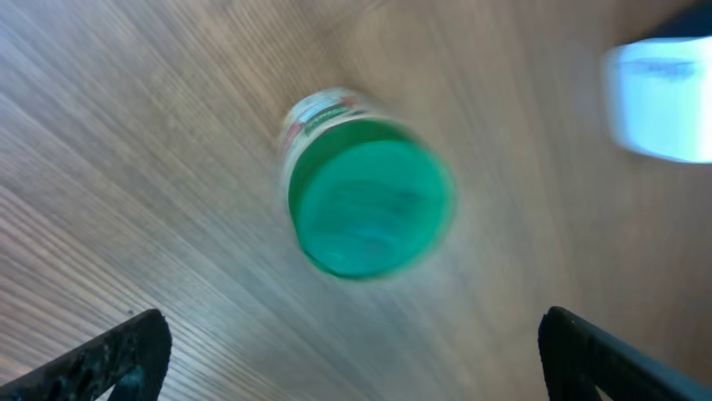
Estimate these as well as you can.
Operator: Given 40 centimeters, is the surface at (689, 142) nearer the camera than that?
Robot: Yes
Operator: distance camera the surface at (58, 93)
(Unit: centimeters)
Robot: 16.5 centimeters
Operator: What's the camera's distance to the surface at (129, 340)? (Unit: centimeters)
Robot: 7.8 centimeters
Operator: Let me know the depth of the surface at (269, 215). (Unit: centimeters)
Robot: 22.6 centimeters
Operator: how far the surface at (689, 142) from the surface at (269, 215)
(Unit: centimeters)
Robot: 26.9 centimeters
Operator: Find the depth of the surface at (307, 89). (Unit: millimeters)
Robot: 197 millimeters
